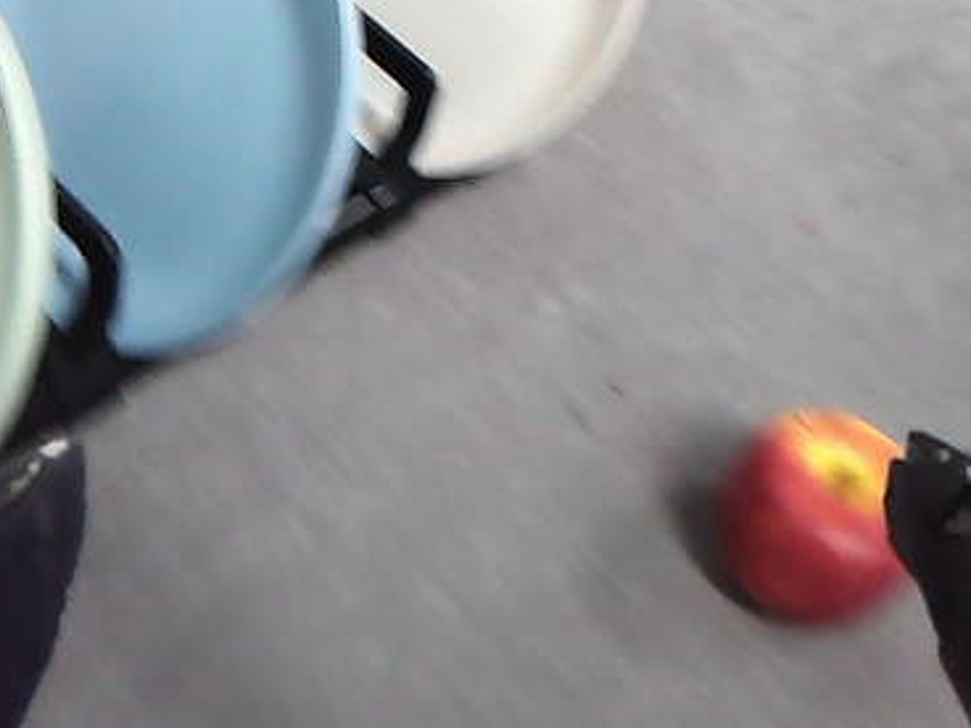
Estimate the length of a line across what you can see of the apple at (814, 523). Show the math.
Physical span ~ 7.5 cm
Edges: (814, 410), (814, 621)
Span in the image = 621 - 410 = 211 px
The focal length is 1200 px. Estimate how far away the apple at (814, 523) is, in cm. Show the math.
Distance from the camera = focal length * physical span / span in the image = 1200 * 7.5 / 211 = 42.7 cm
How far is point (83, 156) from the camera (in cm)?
45.6
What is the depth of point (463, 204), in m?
0.564
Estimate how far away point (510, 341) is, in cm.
51.6
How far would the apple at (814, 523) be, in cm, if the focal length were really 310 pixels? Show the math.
Distance from the camera = focal length * physical span / span in the image = 310 * 7.5 / 211 = 11.0 cm
